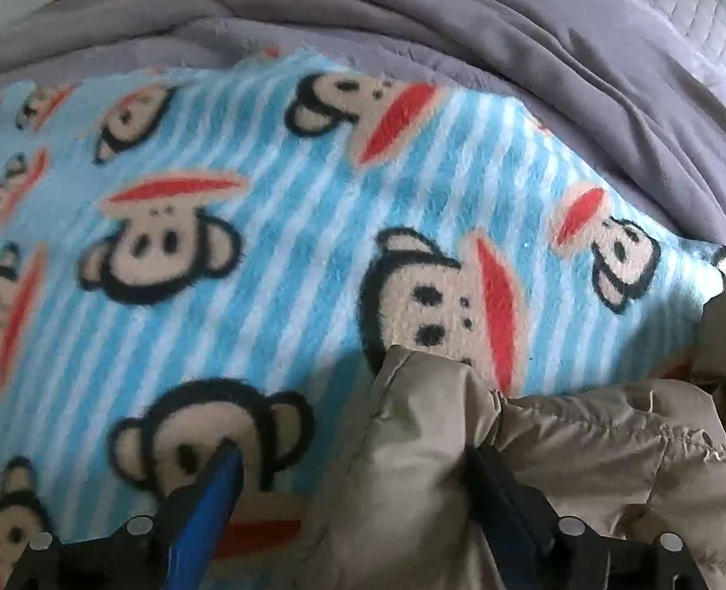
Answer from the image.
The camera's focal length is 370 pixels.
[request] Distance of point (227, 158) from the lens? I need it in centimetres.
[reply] It's about 16.3 cm away.
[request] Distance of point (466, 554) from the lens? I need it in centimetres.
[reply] It's about 8.4 cm away.
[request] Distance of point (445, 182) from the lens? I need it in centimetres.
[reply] It's about 16.5 cm away.
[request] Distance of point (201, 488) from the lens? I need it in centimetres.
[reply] It's about 8.0 cm away.
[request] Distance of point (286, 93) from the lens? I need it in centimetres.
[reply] It's about 16.9 cm away.
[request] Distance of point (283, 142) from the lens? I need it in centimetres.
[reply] It's about 16.7 cm away.
